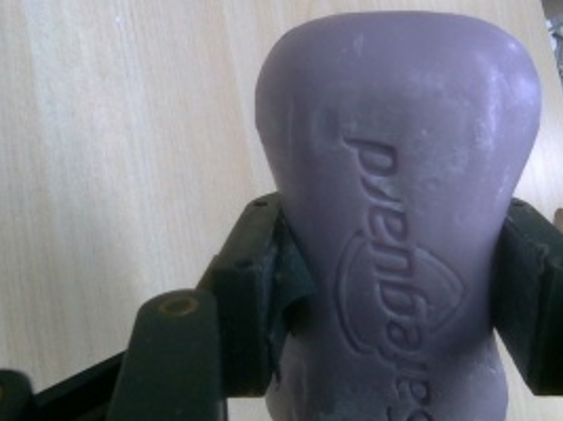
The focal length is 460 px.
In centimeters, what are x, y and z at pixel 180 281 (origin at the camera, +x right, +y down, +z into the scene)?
(-3.9, 2.8, 19.0)

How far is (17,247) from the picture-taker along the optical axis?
0.16 meters

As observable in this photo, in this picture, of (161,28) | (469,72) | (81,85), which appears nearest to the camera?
(469,72)

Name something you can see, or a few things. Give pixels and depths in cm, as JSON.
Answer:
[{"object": "purple soap bar", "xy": [399, 217], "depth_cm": 6.5}]

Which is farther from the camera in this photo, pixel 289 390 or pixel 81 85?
pixel 81 85

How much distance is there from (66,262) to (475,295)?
5.63 inches

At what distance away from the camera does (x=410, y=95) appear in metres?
0.06

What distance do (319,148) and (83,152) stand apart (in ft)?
0.44

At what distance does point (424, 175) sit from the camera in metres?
0.06

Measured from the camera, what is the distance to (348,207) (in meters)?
0.07

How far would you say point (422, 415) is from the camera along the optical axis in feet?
0.24

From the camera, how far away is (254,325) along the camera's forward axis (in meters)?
0.07

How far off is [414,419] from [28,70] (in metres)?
0.17

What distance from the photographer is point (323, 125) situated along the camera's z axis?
0.07 m

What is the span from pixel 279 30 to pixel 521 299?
20.1cm

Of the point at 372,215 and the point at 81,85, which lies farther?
the point at 81,85

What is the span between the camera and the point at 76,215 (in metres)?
0.17

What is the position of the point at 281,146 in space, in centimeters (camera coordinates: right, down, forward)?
(0.0, -1.0, 7.0)
